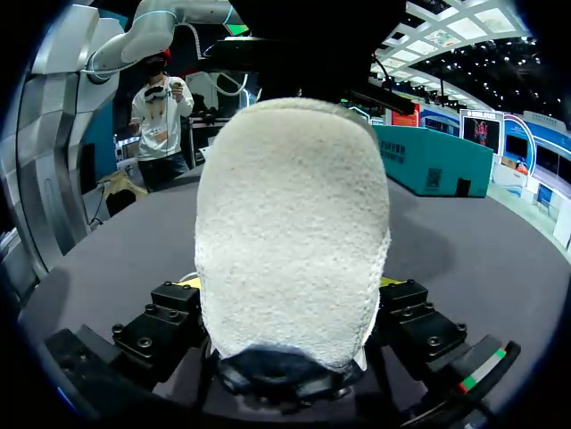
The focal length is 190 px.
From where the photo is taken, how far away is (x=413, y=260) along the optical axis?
160 millimetres

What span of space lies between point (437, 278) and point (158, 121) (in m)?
1.53

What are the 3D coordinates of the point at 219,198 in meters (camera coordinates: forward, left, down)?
(0.058, 0.022, -0.002)

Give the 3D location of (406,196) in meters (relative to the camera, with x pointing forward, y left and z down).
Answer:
(0.331, -0.236, -0.019)

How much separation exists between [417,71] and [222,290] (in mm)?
8830

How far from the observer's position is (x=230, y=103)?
4.58 m

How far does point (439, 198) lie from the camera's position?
0.31 meters

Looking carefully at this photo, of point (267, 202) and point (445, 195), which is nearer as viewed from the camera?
point (267, 202)

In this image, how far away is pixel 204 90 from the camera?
3.98 m

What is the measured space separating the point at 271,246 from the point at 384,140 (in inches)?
20.85

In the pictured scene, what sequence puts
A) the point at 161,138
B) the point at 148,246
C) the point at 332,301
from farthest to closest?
the point at 161,138
the point at 148,246
the point at 332,301

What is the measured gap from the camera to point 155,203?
1.038 ft

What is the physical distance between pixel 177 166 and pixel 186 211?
3.927ft

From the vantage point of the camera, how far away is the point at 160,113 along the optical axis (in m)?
0.99

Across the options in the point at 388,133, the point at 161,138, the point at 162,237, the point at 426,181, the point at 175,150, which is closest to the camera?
the point at 162,237

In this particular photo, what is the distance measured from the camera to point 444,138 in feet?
0.89

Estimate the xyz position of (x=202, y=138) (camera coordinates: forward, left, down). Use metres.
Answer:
(1.934, 1.013, -0.781)

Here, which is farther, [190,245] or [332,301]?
[190,245]

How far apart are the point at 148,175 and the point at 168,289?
4.613 feet

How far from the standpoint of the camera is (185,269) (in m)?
0.16

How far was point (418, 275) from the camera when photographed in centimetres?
13.9

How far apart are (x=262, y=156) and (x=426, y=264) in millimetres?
192

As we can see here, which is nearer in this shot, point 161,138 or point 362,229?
point 362,229
